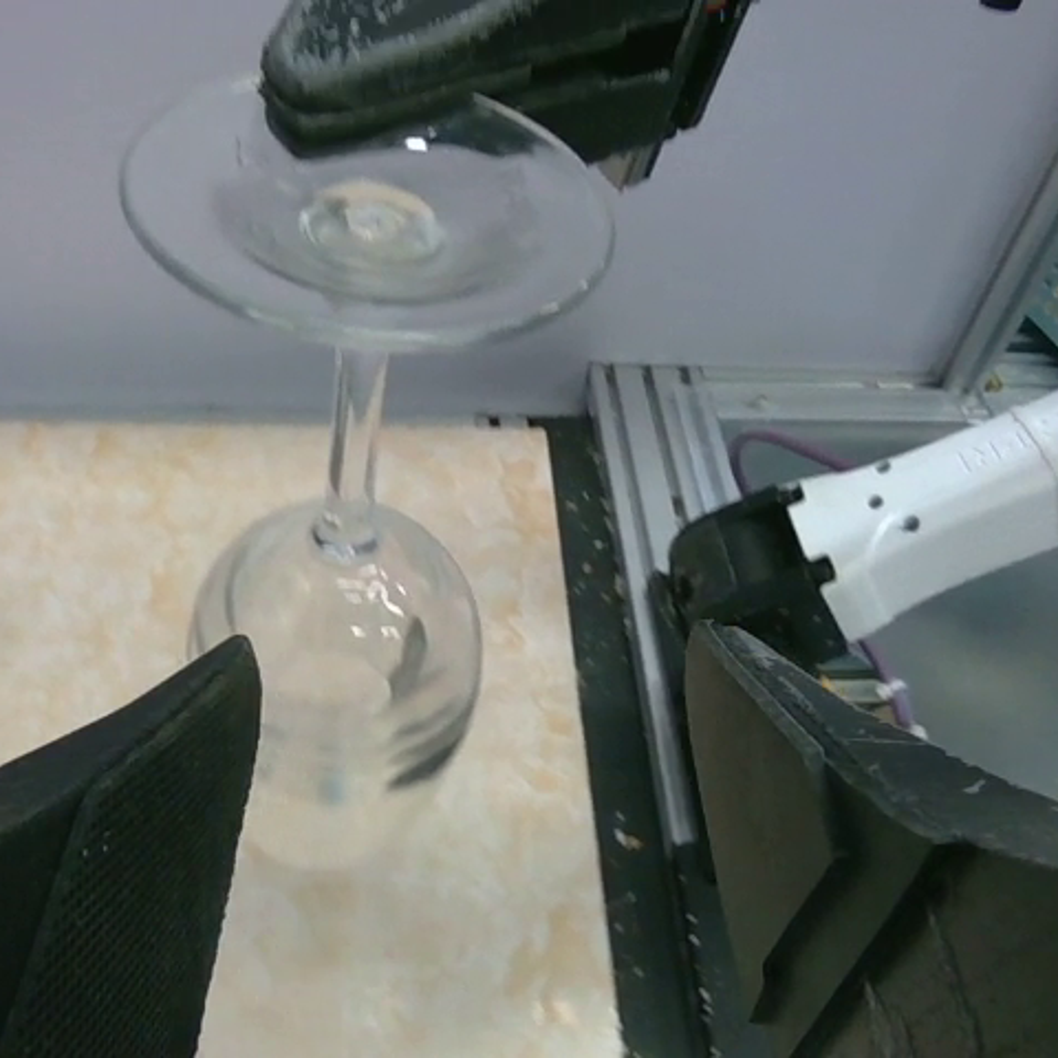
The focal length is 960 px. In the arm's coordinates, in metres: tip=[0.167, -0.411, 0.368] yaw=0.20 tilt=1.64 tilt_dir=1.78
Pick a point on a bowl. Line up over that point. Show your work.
Bowl: at (340, 662)
Going straight down, the gripper lands: below the image
Gap right in the image ≈ -0.028 m
Gap up in the image ≈ 0.021 m
Image right, in the arm's axes = (cos(yaw), sin(yaw)) = (cos(0.20), sin(0.20)) = (0.980, 0.199)
Image up, in the arm's axes = (-sin(yaw), cos(yaw)) = (-0.199, 0.980)
Move = gap right × image right + gap up × image up = -0.028 × (0.980, 0.199) + 0.021 × (-0.199, 0.980) = (-0.032, 0.015) m
New position = tip + move = (0.167, -0.411) + (-0.032, 0.015) = (0.135, -0.396) m
Distance to move = √((-0.032)² + 0.015²) = 0.035 m
Lined up before moving (within 0.02 m)? 0.035 ≥ 0.02, so no
